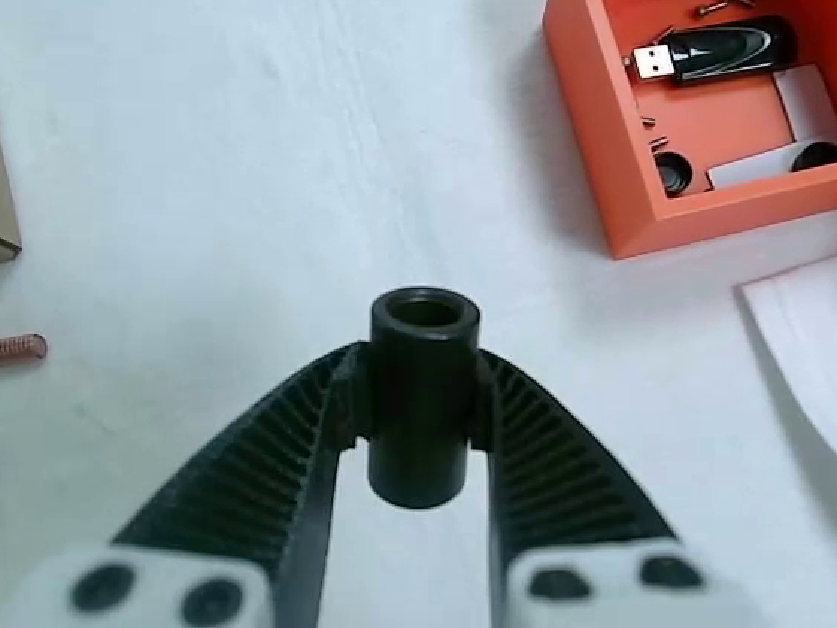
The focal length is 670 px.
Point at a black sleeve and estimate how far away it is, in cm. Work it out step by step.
Position in the image: (425, 427)
Edges: (420, 509), (431, 289)
Size in the image = sqrt((431 - 420)^2 + (509 - 289)^2) = 220 px
Physical size ≈ 4.6 cm
Depth = focal length * physical size / size in the image = 670 * 4.6 / 220 = 14.0 cm
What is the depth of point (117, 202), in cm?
25.1
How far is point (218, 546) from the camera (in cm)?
8.2
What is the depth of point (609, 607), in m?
0.07
